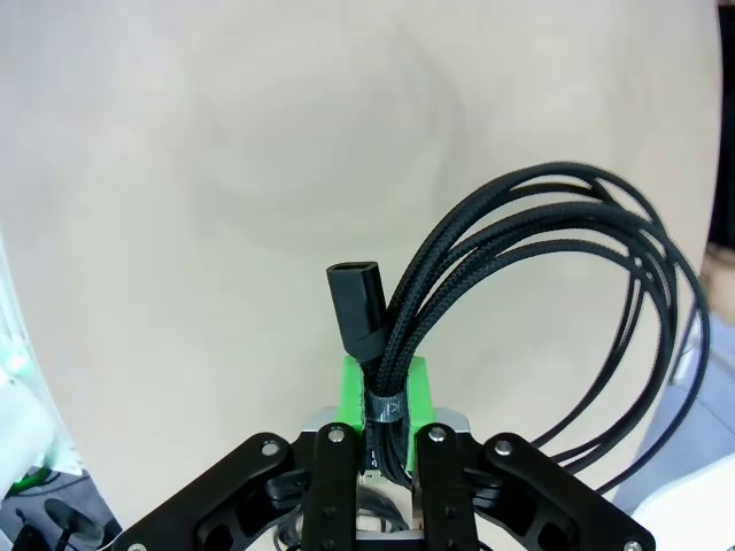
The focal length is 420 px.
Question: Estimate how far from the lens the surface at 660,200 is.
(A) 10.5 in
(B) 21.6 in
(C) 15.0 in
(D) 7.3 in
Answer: A

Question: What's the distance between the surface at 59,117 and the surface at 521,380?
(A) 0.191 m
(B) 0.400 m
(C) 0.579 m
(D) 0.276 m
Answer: B

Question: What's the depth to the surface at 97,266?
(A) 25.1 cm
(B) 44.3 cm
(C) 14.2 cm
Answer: A

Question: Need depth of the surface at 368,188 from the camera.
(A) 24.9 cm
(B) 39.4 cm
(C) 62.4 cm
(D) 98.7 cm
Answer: A

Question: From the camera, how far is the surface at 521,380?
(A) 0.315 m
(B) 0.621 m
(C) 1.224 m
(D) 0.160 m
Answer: A

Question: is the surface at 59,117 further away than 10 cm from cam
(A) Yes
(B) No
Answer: A

